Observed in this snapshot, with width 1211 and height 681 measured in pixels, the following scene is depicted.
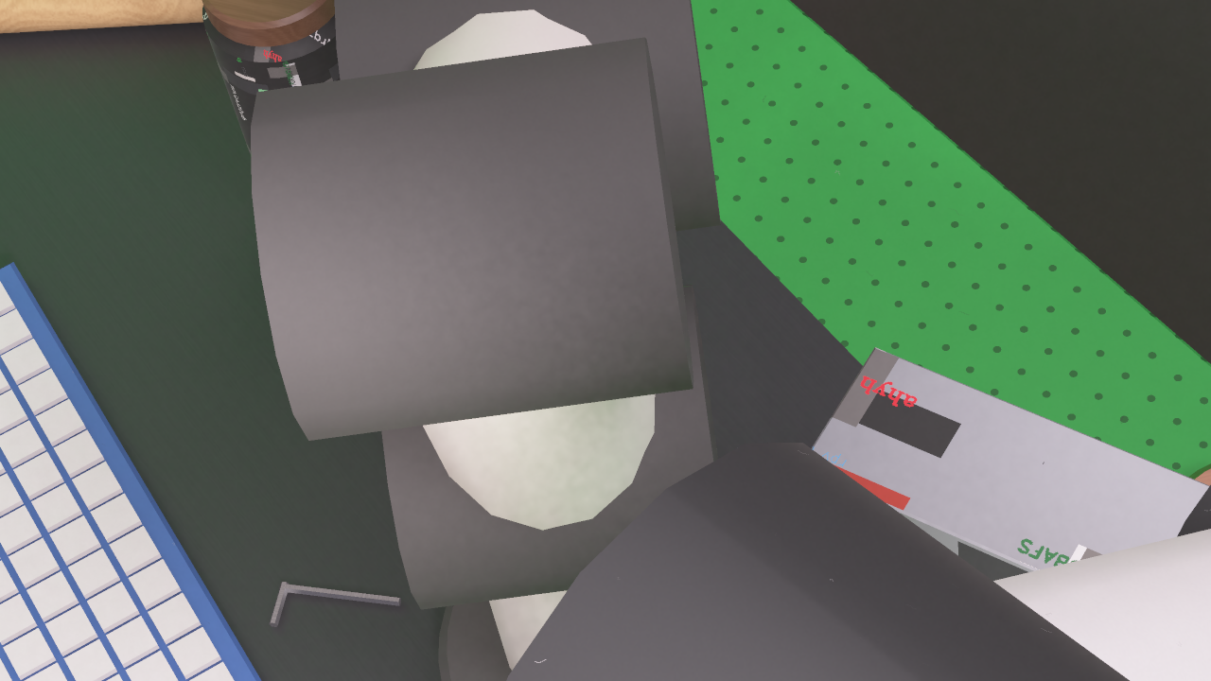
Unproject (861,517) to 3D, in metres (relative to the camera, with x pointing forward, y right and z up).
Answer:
(0.496, 0.044, -0.030)

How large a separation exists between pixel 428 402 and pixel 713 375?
44.7cm

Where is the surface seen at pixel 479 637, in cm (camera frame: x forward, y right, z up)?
(113.4, -4.9, -11.6)

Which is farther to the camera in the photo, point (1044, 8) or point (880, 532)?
point (1044, 8)

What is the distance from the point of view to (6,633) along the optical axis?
1.18 meters

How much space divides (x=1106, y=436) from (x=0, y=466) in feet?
1.52

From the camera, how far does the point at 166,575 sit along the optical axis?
3.898ft

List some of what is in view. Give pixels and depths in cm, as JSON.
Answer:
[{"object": "hex key", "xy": [324, 593], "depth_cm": 119.1}]

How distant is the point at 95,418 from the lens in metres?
1.24

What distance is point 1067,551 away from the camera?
94.3cm

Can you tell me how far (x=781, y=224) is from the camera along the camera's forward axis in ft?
4.17

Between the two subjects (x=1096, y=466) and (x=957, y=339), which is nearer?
(x=1096, y=466)

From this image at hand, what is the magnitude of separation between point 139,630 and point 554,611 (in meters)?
0.72

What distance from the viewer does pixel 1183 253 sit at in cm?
187.3

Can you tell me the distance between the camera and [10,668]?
1.18 m

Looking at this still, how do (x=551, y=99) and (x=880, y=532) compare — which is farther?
(x=551, y=99)

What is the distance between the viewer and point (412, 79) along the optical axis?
0.80m
